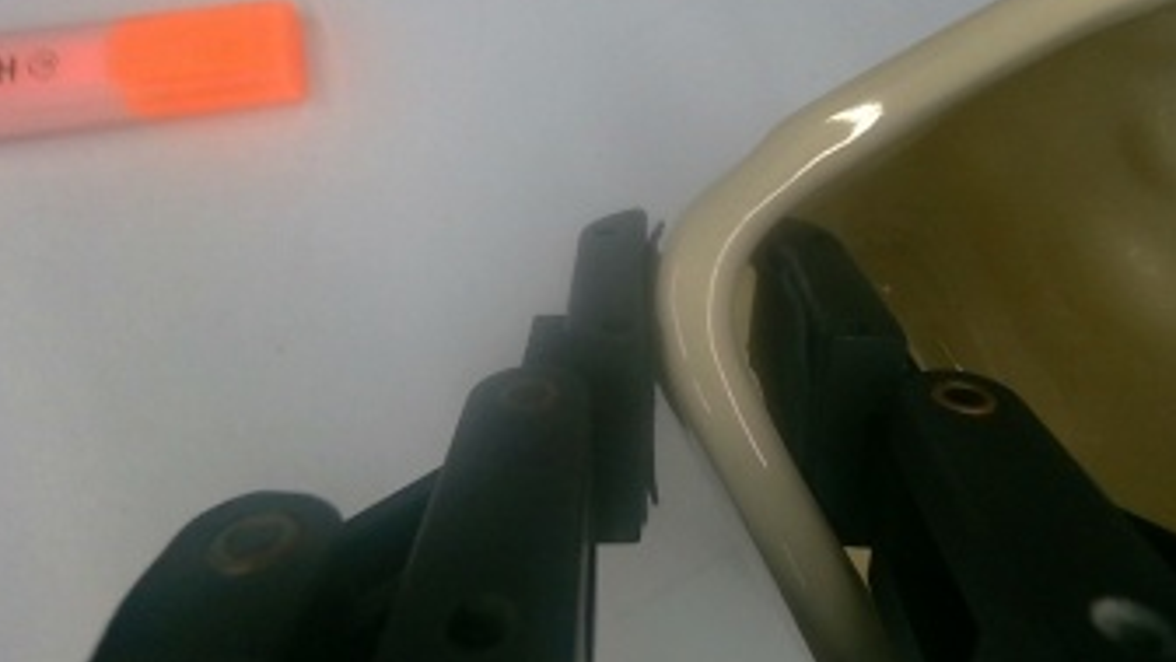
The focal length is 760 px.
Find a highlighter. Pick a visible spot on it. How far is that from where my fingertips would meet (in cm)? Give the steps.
Where the fingertips would meet: at (702, 313), depth ≈ 11.2 cm
Highlighter: at (96, 75), depth ≈ 17.6 cm
Ahead = object depth - fingertip depth = 17.6 - 11.2 = 6.4 cm
Right of the fingertips ≈ -13.6 cm
Down from the fingertips ≈ -5.1 cm
Straight-line distance = √(ahead² + right² + down²) = √(6.4² + (-13.6)² + (-5.1)²) = 15.9 cm
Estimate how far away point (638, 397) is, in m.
0.078
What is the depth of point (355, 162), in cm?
18.6
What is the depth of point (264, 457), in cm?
17.7
